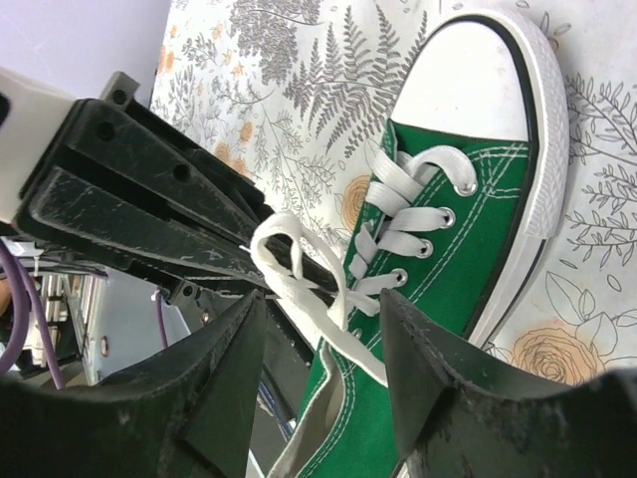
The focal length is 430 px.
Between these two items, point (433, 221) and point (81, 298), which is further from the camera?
point (81, 298)

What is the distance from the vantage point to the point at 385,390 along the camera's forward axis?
0.686 ft

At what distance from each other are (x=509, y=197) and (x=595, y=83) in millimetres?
62

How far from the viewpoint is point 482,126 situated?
0.177 metres

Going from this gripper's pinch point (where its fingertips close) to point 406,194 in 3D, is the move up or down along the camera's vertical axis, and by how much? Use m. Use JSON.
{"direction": "up", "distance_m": 0.040}

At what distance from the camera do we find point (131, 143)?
0.579 feet

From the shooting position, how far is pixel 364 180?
0.929 feet

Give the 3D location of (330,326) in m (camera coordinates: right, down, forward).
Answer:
(0.005, 0.036, 0.179)

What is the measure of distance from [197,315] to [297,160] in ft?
0.736

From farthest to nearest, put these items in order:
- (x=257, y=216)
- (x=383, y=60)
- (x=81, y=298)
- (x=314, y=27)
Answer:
(x=81, y=298)
(x=314, y=27)
(x=383, y=60)
(x=257, y=216)

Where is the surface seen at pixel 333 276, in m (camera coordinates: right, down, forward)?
(0.007, 0.016, 0.184)

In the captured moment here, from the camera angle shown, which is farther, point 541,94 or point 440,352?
point 541,94

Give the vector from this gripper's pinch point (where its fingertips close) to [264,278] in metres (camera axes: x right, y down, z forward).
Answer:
(-0.024, -0.003, 0.034)

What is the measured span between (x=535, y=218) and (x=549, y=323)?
50 mm

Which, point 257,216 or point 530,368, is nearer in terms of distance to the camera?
point 530,368

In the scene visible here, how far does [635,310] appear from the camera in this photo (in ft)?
0.545

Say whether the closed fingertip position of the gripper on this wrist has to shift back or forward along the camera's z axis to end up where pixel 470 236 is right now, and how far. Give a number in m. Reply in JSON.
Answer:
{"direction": "forward", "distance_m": 0.038}

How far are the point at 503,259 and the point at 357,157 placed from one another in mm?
135

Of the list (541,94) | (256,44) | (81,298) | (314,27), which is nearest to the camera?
(541,94)

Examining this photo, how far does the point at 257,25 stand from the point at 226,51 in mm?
61

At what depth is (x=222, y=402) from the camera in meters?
0.087

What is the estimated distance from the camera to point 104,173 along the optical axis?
0.585 ft

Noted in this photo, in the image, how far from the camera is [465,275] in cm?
19.1

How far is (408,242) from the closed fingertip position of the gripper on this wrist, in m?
0.061

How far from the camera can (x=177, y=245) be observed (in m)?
0.179

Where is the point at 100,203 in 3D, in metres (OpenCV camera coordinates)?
(-0.088, -0.014, 0.173)

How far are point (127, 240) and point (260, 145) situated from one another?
22.9 centimetres
